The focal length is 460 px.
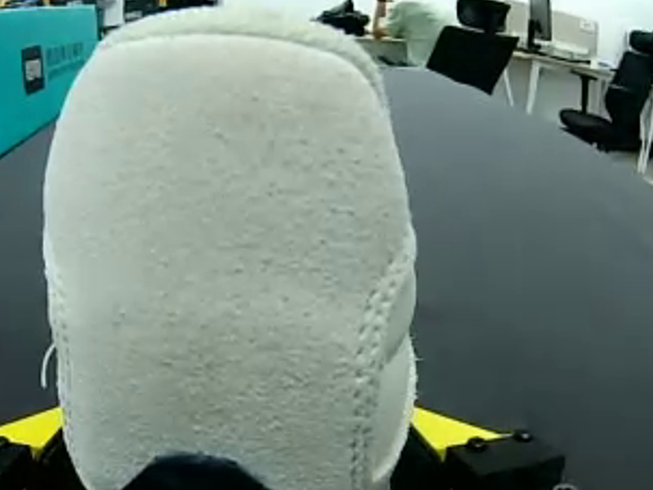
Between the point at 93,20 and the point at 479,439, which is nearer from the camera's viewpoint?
the point at 479,439

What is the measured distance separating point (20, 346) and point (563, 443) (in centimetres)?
21.5

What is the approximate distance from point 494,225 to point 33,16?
0.54 m

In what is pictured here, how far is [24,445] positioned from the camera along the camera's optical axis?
0.201 ft

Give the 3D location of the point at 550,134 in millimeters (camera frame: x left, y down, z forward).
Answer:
(-302, -140, 539)

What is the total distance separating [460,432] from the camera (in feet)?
0.29

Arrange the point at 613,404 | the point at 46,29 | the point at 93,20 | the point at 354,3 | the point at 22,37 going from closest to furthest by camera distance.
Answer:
the point at 613,404, the point at 22,37, the point at 46,29, the point at 93,20, the point at 354,3

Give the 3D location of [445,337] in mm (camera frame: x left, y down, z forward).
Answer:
(-51, 39, 186)

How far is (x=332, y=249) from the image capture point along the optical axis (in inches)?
2.24

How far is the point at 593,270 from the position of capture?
24.2 cm

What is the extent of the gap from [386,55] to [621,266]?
8.281ft

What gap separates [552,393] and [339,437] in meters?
0.14

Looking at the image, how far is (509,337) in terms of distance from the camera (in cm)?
18.8

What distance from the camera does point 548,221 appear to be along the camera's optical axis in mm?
299

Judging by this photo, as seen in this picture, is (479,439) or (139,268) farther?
(479,439)

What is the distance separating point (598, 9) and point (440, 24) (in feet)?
7.53

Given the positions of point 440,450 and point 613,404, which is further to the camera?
point 613,404

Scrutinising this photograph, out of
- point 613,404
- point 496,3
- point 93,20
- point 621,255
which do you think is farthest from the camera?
point 496,3

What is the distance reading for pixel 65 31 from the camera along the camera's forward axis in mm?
511

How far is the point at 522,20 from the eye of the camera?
9.944 feet

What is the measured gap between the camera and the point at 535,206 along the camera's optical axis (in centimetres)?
32.1

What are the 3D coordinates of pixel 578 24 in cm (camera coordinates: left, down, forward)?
(-225.2, -181.1, 313.9)

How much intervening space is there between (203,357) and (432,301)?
0.17 m
